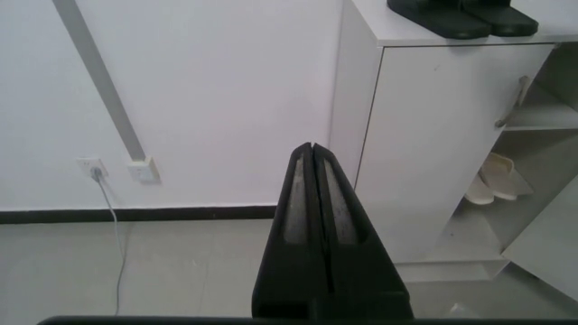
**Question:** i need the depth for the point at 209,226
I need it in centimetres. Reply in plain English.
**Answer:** In camera coordinates, the point at 209,226 has a depth of 92.0 centimetres.

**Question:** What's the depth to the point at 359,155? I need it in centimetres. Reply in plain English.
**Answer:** The depth of the point at 359,155 is 45.8 centimetres.

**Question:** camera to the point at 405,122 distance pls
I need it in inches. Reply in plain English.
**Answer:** The estimated depth of the point at 405,122 from the camera is 16.5 inches.

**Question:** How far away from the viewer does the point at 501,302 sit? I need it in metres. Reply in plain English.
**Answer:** The distance from the camera to the point at 501,302 is 0.786 metres.

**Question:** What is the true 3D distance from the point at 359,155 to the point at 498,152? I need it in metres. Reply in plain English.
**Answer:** The point at 359,155 and the point at 498,152 sit about 0.491 metres from each other.

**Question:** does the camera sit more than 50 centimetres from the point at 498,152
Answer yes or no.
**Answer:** yes

